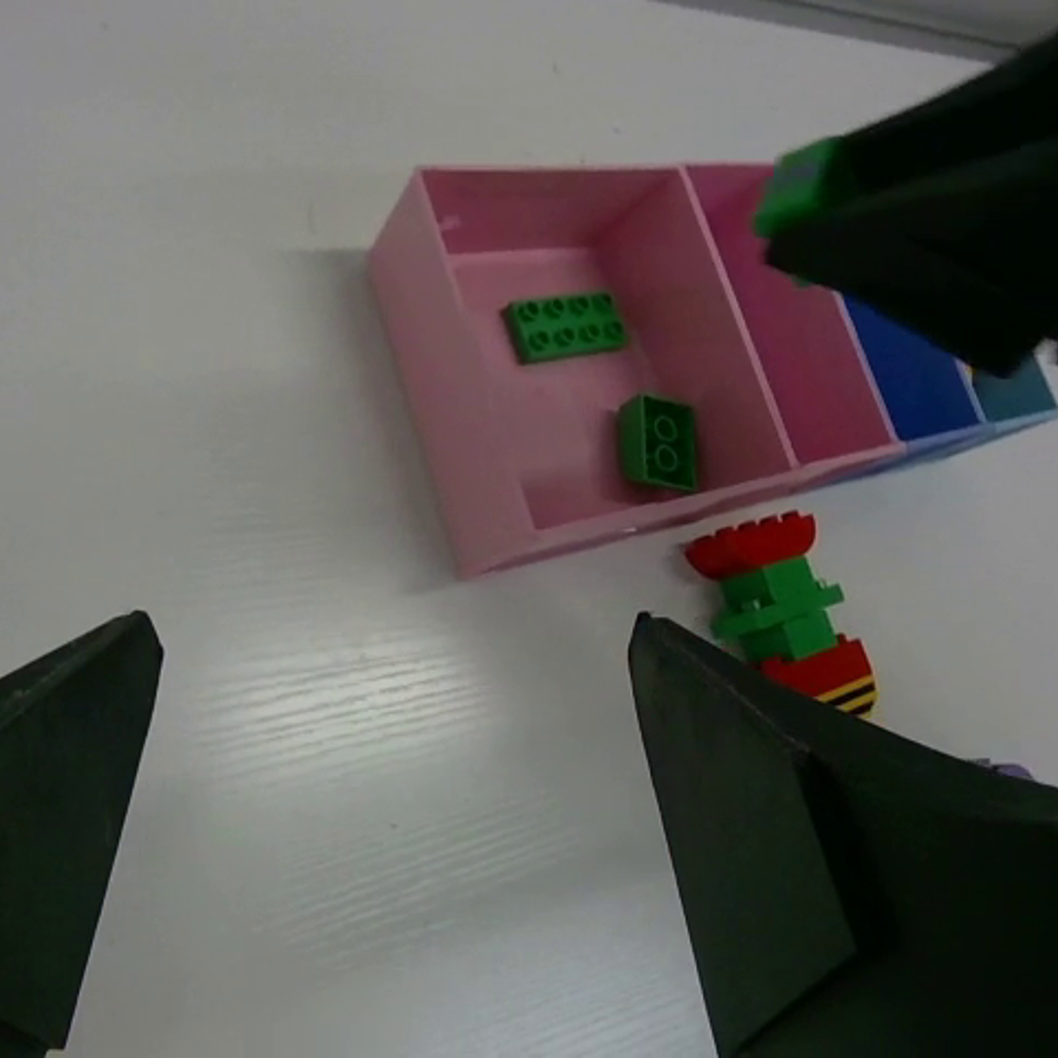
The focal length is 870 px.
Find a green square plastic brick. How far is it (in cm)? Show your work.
Position in the image: (576, 325)
Edge pixels: (561, 296), (571, 357)
Span in pixels = sqrt((571 - 561)^2 + (357 - 296)^2) = 62 px
Actual span: about 3.2 cm
Distance = focal length * actual span / span in pixels = 870 * 3.2 / 62 = 44.9 cm
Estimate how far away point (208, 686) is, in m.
0.34
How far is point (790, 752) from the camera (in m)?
0.09
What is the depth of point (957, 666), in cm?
50.3
